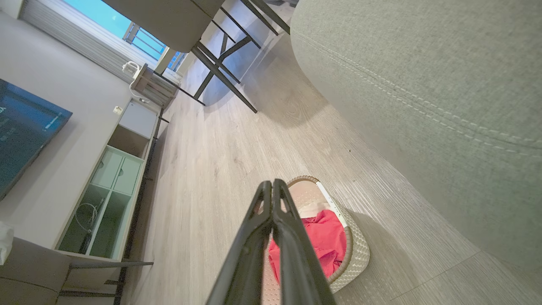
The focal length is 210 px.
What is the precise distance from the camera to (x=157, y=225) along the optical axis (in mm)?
1459

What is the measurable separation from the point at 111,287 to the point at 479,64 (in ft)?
7.22

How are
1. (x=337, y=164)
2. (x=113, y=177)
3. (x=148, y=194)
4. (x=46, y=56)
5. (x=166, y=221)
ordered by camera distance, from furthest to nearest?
1. (x=46, y=56)
2. (x=148, y=194)
3. (x=113, y=177)
4. (x=166, y=221)
5. (x=337, y=164)

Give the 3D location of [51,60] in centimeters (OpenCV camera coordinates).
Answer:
(-265.8, -109.7, 241.9)

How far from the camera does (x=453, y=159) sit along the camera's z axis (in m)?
0.18

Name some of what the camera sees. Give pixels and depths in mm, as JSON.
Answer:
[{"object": "TV cabinet", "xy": [110, 199], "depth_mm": 1579}]

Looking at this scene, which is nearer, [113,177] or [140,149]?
[113,177]

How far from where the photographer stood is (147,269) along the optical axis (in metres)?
1.27

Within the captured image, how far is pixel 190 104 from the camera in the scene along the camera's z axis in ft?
7.57

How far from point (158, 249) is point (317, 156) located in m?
1.20

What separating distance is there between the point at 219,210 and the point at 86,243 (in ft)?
4.31

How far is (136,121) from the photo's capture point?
2.24 metres

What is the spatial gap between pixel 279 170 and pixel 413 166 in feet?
1.82

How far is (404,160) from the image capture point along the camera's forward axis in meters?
0.26

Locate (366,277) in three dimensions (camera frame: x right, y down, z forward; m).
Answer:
(0.201, 0.266, 0.431)

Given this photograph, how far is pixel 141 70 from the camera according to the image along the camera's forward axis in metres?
2.71

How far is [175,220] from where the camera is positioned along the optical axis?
50.07 inches

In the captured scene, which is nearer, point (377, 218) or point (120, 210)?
point (377, 218)
